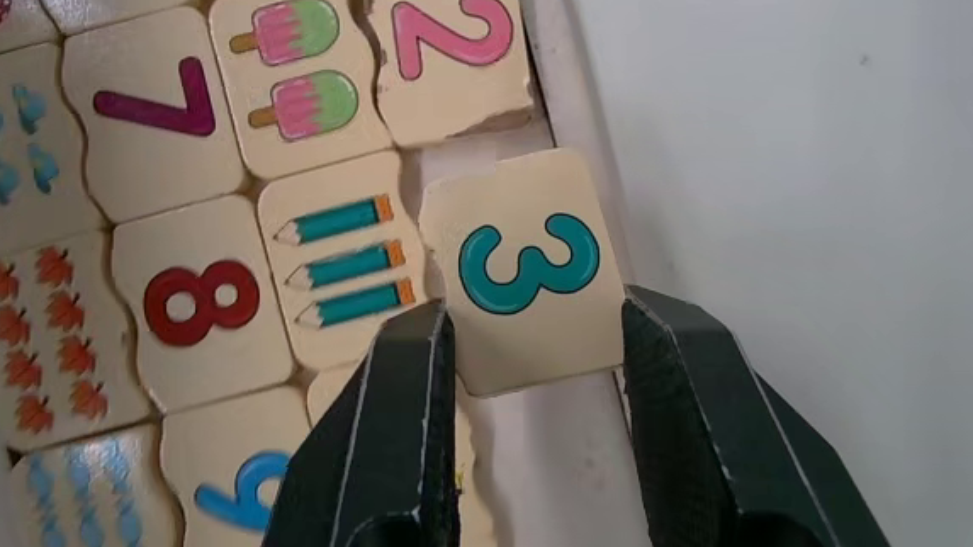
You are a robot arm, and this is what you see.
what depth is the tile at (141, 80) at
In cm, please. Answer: 12.3 cm
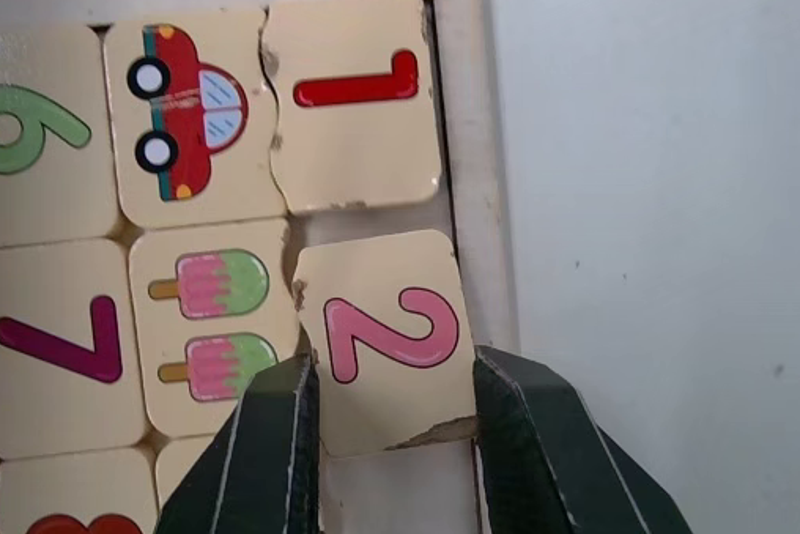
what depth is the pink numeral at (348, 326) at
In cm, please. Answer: 10.1 cm
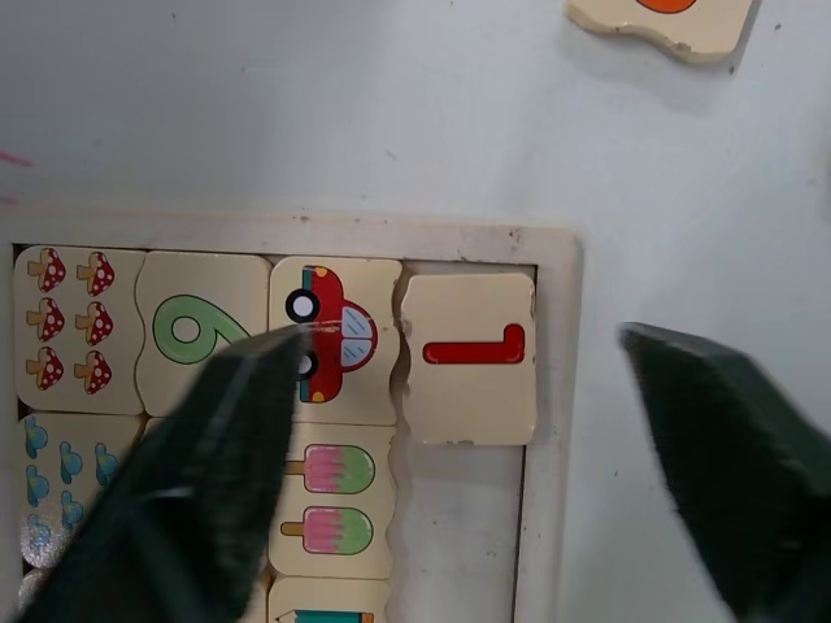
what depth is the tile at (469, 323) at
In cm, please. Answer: 10.8 cm
